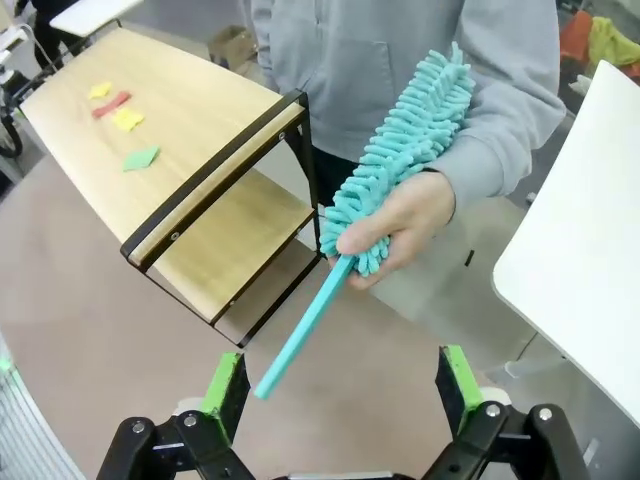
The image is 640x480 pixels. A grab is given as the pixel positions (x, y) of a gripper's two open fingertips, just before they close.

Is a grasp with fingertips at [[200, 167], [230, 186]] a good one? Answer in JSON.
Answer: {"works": true}

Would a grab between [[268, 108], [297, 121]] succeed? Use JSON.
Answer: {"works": false, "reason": "off_balance"}

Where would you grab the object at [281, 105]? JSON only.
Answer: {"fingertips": [[205, 156], [264, 162]]}

